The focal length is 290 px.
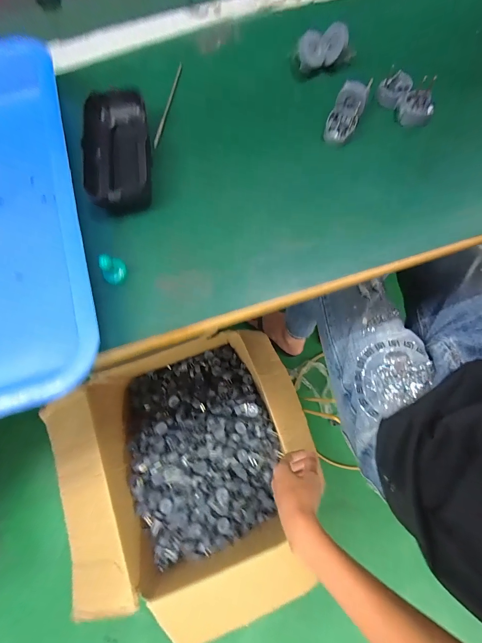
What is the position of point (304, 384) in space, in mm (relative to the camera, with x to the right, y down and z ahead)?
(202, 202, 930)

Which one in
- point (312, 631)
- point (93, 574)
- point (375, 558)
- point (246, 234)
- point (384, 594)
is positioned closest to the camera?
point (384, 594)

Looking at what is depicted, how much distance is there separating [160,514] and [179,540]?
7.3 cm

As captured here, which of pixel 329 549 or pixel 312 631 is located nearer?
pixel 329 549

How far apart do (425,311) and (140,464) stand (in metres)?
0.711

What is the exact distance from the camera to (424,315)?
18.39 inches

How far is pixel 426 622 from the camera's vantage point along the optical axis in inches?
11.04

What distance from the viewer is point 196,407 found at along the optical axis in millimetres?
755

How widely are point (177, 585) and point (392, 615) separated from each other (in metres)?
0.463

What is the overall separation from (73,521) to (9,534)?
371 mm

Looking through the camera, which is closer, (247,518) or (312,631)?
(247,518)

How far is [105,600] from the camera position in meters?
0.607

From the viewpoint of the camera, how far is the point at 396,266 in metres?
0.232

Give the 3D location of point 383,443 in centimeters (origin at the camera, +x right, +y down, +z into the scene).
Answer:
(16.8, 14.4, 34.5)

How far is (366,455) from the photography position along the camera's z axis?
0.386 m

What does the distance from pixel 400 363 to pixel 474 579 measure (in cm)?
20.9

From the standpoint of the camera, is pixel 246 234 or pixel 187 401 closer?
pixel 246 234

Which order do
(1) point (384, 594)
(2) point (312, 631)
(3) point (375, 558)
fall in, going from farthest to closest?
(2) point (312, 631) > (3) point (375, 558) > (1) point (384, 594)

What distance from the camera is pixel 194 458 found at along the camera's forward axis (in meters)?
0.689

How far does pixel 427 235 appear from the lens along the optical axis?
55.4 cm

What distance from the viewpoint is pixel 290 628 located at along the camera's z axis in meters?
0.955

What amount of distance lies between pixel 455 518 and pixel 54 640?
3.553 feet

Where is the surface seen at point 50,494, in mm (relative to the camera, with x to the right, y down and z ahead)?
(-620, 563, 948)
